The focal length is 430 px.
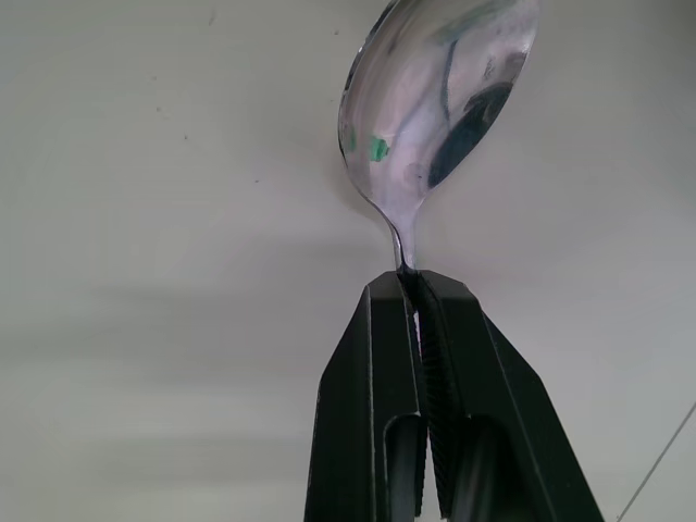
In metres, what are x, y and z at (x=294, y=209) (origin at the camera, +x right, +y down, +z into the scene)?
(-0.011, -0.012, 0.098)

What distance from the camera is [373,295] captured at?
7.9 cm

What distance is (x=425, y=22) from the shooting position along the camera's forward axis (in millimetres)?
82

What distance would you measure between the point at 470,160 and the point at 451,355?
0.055 m

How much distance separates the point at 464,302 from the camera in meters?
0.076

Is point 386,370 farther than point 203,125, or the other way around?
point 203,125

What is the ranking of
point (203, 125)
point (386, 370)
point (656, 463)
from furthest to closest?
point (656, 463) > point (203, 125) > point (386, 370)

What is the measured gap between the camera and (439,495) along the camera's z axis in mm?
70

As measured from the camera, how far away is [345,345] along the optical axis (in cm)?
6.9

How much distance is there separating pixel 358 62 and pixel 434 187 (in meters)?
0.031

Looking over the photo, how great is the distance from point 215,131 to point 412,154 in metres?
0.042

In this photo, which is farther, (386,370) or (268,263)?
(268,263)

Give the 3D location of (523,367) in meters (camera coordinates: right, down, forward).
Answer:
(0.028, 0.016, 0.066)

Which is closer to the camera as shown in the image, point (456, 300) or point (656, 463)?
point (456, 300)

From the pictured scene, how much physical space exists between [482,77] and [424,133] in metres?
0.016

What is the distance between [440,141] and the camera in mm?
92

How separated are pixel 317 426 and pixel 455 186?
0.221 ft

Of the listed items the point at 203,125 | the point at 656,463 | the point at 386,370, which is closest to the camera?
the point at 386,370

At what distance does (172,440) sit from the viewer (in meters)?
0.112

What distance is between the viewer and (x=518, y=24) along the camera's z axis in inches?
3.36

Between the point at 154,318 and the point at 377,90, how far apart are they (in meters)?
0.072

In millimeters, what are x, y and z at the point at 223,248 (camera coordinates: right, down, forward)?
(-28, -3, 99)

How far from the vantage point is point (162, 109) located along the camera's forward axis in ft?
0.285
